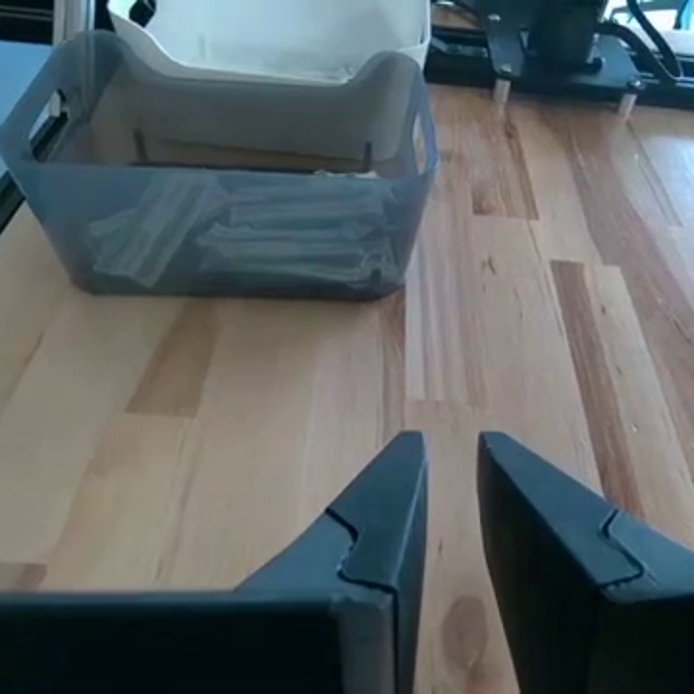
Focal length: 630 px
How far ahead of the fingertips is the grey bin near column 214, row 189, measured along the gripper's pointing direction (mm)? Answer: 193
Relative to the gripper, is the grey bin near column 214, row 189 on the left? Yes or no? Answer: Yes.
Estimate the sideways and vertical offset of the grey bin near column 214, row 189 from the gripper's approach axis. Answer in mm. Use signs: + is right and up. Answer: -94, 25
